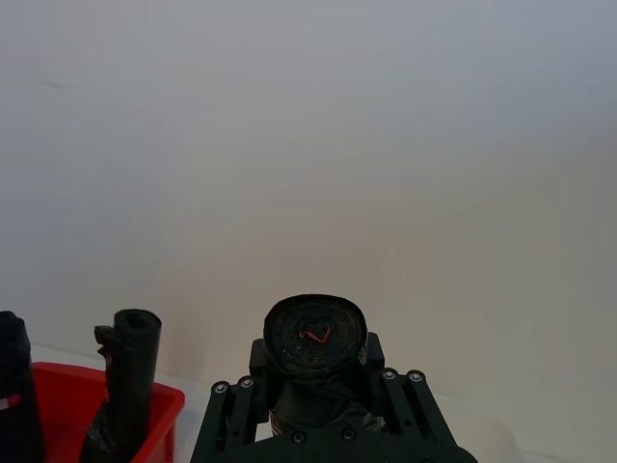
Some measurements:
Can you tell how far point (38, 198) is from the camera? Answer in a sentence.
It's 0.465 metres away.

please estimate depth for point (294, 384)
Tell me briefly.
Depth: 0.135 metres.

Say the depth of point (189, 354). Tell me briefly.
About 0.493 metres from the camera.

Find the distance between point (251, 87) and the camera. Answer in a sentence.
That's 0.377 metres.

which is deeper point (610, 238) or point (157, 138)
Answer in a sentence.
Point (157, 138) is the more distant one.

I'd like the distance from the camera to point (187, 337). Tell me briefly.
Estimated at 0.485 metres.

